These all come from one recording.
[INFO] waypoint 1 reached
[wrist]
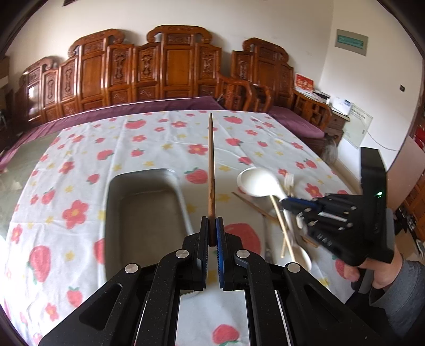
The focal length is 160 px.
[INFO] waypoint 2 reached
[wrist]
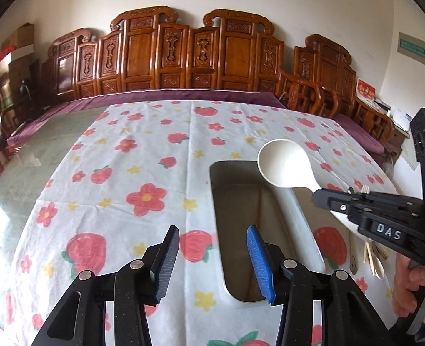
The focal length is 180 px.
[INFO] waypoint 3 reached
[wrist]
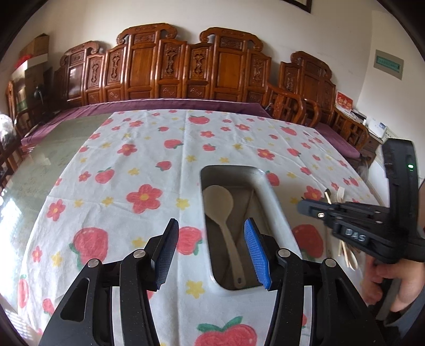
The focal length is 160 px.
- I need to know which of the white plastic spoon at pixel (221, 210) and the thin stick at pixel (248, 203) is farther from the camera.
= thin stick
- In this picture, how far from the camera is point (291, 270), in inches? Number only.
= 2.5
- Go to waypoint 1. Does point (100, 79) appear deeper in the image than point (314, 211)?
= yep
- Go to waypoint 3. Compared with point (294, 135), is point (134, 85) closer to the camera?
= nope
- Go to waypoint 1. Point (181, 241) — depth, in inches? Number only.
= 9.6
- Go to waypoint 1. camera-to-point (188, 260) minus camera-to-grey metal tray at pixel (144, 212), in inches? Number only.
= -7.8
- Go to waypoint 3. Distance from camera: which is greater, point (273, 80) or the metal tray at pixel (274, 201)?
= point (273, 80)
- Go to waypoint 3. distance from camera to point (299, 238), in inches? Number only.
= 10.2
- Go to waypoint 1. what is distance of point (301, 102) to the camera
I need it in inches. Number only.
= 50.7
